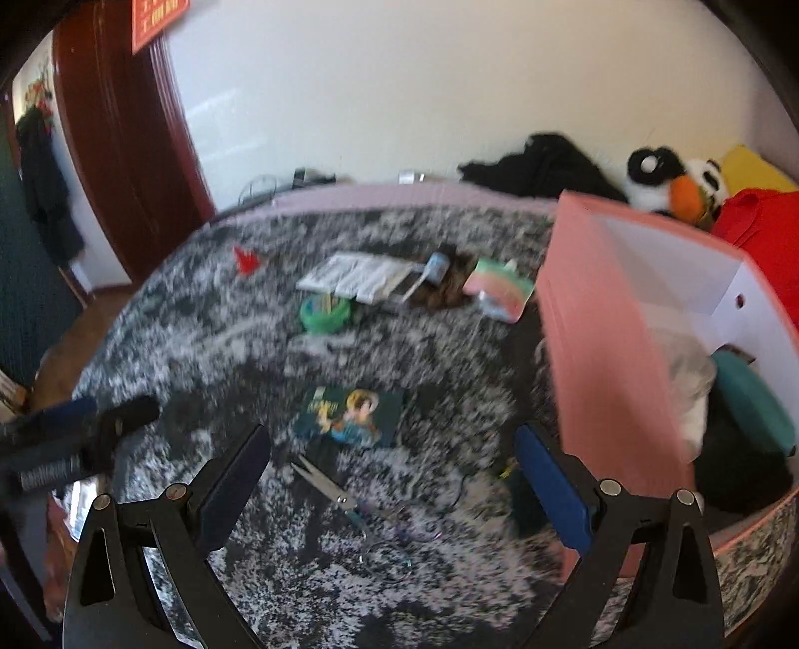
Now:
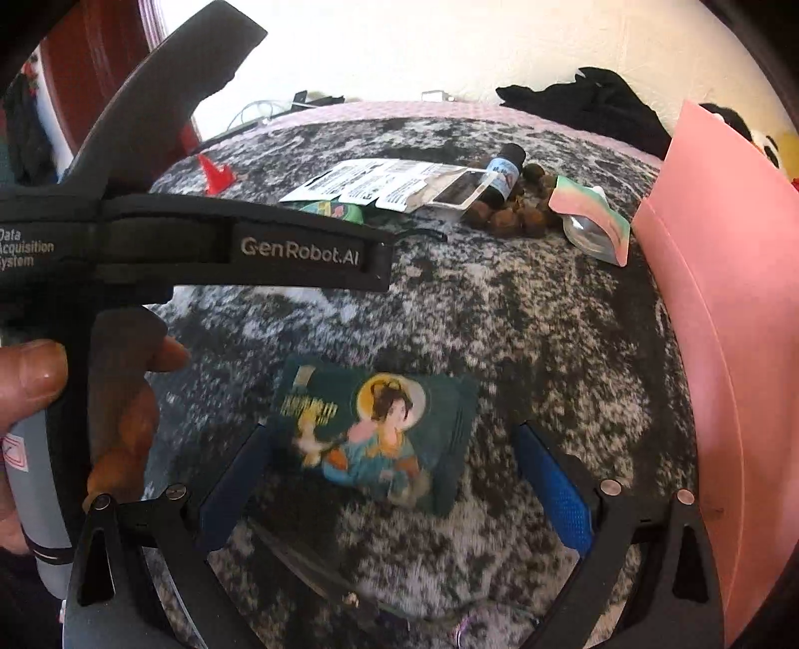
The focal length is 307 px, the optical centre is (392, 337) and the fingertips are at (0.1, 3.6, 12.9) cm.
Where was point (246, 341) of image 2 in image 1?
[286, 376]
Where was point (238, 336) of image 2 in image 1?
[281, 374]
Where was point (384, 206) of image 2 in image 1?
[360, 299]
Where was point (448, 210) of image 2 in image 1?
[398, 299]
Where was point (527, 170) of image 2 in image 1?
[460, 257]
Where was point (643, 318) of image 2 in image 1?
[523, 353]
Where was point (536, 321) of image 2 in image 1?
[443, 361]
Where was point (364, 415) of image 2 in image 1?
[350, 408]
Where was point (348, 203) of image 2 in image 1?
[340, 295]
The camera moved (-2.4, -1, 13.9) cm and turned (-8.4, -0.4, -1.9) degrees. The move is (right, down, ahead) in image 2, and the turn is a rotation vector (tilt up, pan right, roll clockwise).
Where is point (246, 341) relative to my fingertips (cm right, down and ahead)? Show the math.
Same point in image 1: (286, 376)
Lens distortion: small
Without the rotation = (286, 376) rotated by (8.4, 0.4, 1.9) degrees = (289, 327)
Shift in x = 289 − 246 = 43 px
Pixels from centre = 289 − 392 = -103 px
Depth = (focal length × move right − pixels from centre × move ahead) / shift = (307 × (-2.4) − (-103) × 13.9) / 43 = (-736.8 − (-1431.7)) / 43 = 694.9 / 43 = 16.2 cm
Right of the camera ≈ -8.4 cm
Down from the camera ≈ 0.2 cm
From the fingertips = (right, down, depth) − fingertips = (-8.4, 0.2, 16.2) − (0.1, 3.6, 12.9) = (-8.5, -3.4, 3.3) cm
Is that point where the fingertips would close? no
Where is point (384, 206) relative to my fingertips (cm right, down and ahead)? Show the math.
Same point in image 1: (360, 299)
Lens distortion: too large to triangulate
Depth by eye ≈ 17.4 cm
Right of the camera ≈ -0.5 cm
Down from the camera ≈ -7.9 cm
From the fingertips = (right, down, depth) − fingertips = (-0.5, -7.9, 17.4) − (0.1, 3.6, 12.9) = (-0.6, -11.5, 4.5) cm
Is that point where the fingertips would close? no
